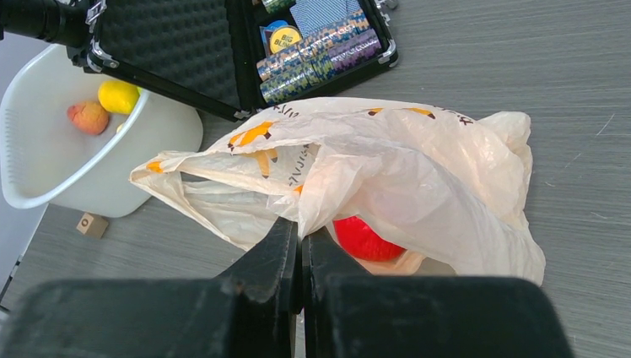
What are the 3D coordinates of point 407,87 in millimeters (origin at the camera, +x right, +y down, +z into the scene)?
(119, -119, 474)

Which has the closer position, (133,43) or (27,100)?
(133,43)

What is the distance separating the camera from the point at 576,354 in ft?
1.022

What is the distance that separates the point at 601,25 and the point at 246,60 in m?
0.450

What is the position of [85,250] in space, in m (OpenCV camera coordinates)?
(-0.389, 0.120, 0.602)

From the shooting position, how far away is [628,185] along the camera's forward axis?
34.2 cm

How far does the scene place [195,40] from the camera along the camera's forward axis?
0.518m

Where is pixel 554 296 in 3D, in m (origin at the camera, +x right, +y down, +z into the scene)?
(0.216, 0.106, 0.332)

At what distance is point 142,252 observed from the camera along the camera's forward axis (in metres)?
0.549

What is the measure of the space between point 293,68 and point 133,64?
203mm

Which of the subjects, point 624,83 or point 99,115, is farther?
point 99,115

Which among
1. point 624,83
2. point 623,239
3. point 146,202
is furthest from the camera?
point 146,202

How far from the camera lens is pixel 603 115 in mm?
372

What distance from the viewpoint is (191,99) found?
0.457m

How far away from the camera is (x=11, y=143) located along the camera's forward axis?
54.7 centimetres

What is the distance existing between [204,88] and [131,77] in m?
0.096

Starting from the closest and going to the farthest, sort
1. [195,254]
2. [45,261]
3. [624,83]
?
[624,83] < [195,254] < [45,261]

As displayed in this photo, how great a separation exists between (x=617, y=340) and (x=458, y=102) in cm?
27.3

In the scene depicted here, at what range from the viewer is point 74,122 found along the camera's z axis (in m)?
0.662

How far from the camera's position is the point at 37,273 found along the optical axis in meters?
0.632

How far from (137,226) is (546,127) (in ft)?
1.882

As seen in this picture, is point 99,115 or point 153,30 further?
point 99,115

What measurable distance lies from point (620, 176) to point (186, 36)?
532mm
